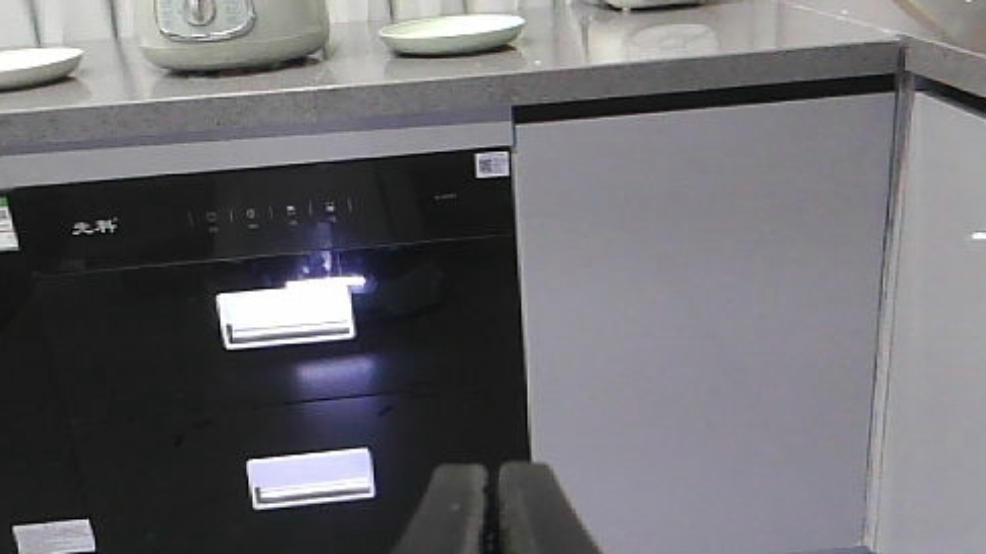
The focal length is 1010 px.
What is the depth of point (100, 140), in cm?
115.7
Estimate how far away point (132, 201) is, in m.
1.196
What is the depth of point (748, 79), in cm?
117.2
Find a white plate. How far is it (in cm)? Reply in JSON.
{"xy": [61, 57], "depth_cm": 134.2}
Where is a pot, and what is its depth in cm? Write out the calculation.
Location: (219, 15)
Endpoints: (136, 18), (324, 5)
Size in the image = sqrt((324 - 136)^2 + (18 - 5)^2) = 188 px
Actual size ≈ 22.9 cm
Depth = focal length * actual size / size in the image = 1010 * 22.9 / 188 = 123.0 cm
